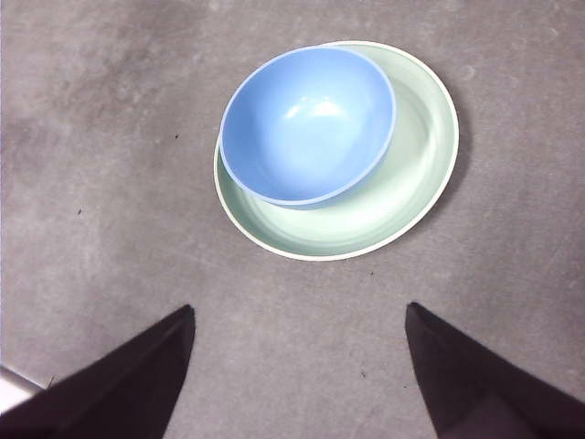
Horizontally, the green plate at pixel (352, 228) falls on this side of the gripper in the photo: right
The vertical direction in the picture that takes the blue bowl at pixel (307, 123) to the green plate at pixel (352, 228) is down.
